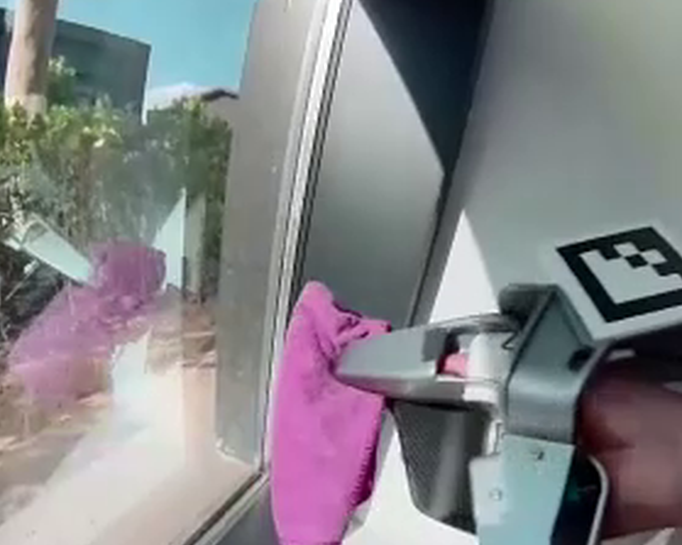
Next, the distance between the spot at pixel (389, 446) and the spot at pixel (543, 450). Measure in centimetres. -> roughly 31.4cm
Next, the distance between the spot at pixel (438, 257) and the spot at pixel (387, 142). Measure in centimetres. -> roughly 11.2cm
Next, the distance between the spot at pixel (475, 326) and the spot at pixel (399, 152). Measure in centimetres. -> roughly 20.2cm
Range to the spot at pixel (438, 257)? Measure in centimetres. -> Around 35.2cm.
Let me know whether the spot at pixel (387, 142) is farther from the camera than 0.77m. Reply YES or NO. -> NO
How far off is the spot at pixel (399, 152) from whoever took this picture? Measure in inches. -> It's roughly 12.7in from the lens.
